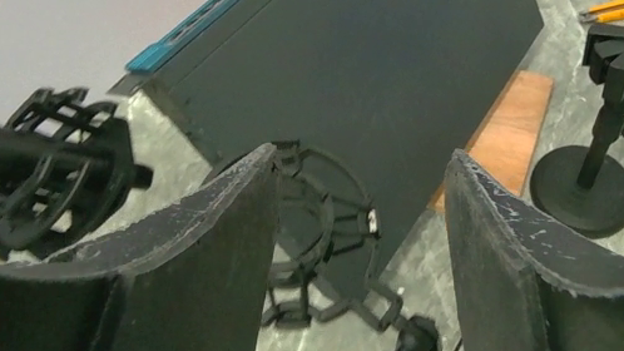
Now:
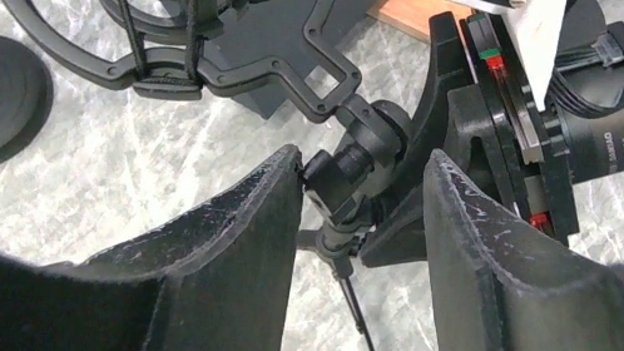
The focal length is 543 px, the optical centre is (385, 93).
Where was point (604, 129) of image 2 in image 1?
hidden
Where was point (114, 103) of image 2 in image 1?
hidden
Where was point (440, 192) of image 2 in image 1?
on the gripper
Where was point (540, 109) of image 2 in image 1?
hidden
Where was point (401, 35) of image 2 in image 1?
hidden
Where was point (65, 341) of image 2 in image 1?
on the gripper
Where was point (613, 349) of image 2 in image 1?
on the gripper
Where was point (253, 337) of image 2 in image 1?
on the gripper
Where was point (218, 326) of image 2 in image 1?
on the gripper
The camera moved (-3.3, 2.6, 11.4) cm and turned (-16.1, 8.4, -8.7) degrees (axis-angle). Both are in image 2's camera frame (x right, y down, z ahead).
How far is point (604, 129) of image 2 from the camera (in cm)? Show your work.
Same point in image 1: hidden, so can't triangulate
Depth ≈ 20.3 cm
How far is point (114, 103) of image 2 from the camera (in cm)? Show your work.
Same point in image 1: hidden, so can't triangulate
Depth ≈ 42.2 cm
